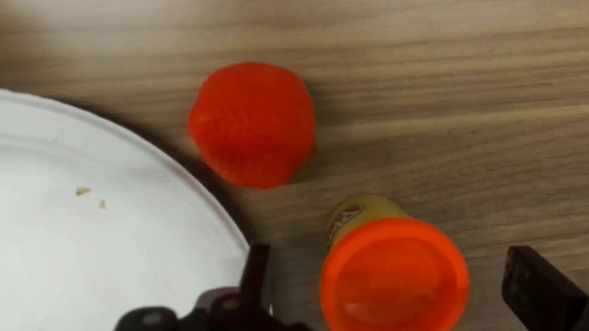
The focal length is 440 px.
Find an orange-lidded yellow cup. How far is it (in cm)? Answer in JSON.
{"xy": [396, 274], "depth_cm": 15.1}
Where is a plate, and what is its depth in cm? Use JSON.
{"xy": [78, 234], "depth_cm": 19.2}
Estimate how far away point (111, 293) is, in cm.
20.2
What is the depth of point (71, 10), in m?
0.166
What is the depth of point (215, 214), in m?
0.174
